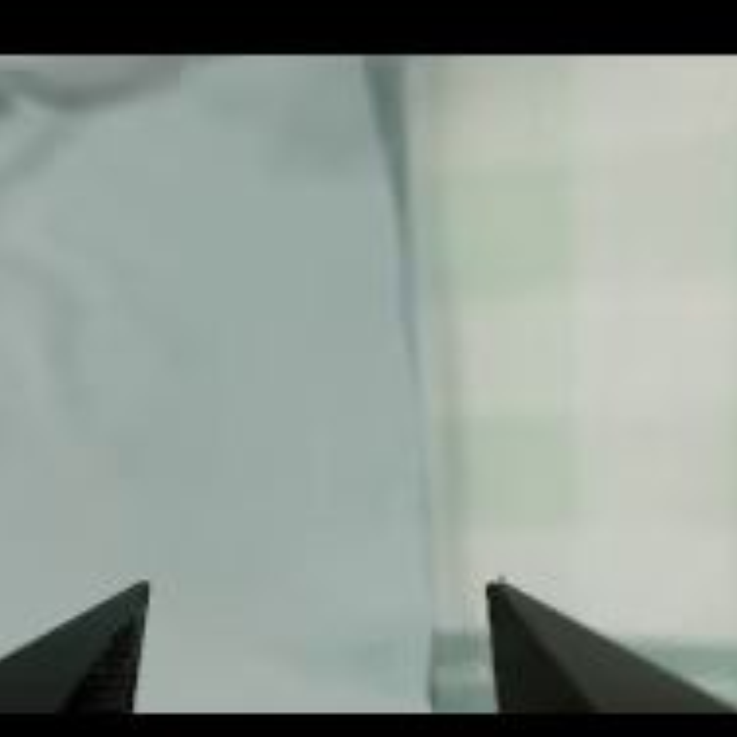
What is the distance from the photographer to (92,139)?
33.1 cm

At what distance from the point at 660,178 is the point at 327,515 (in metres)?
0.16

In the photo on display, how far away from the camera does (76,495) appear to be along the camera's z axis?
1.216ft

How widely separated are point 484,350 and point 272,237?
0.270 ft

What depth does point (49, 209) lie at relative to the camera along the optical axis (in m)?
0.34

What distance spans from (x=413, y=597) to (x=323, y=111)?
16.9cm

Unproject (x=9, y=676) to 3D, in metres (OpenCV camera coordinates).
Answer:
(-0.057, 0.049, 0.136)

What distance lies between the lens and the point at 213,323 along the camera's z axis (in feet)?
1.07

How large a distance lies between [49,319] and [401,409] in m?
0.15

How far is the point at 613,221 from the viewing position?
0.878ft

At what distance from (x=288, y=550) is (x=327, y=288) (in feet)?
0.34

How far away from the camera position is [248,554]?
34.3 centimetres

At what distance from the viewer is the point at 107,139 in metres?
0.33

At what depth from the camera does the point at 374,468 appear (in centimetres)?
31.4

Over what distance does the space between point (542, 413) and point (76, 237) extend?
0.19 meters

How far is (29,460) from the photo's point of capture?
37.5 cm

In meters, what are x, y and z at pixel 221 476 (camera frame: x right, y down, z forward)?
(-0.056, 0.041, 0.340)

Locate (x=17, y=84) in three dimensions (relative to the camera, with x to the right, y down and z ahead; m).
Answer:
(-0.131, -0.106, 0.337)
